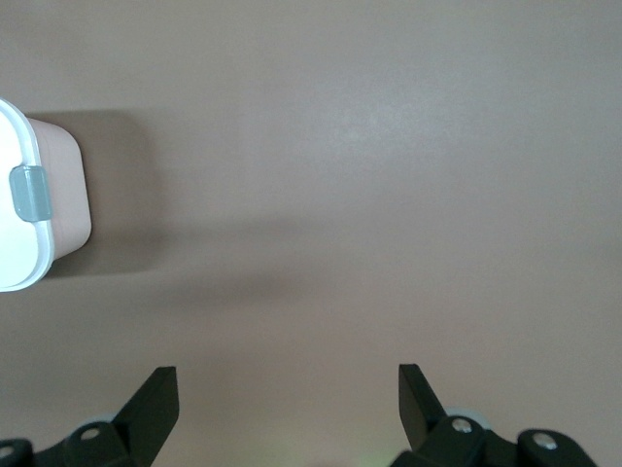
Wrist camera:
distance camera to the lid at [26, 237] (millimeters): 444
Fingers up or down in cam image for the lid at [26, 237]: up
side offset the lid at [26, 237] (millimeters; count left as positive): 329
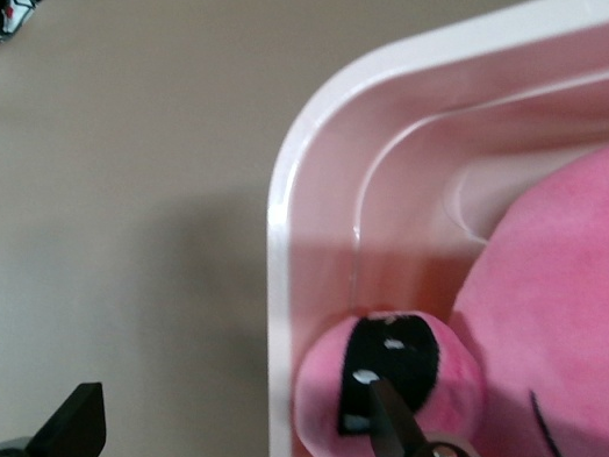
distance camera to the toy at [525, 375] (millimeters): 168
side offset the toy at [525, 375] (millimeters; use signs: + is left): -109
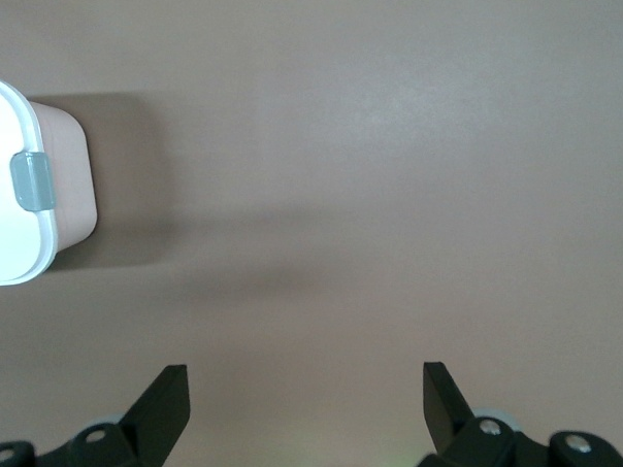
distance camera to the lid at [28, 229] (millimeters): 445
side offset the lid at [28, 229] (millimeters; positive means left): 329
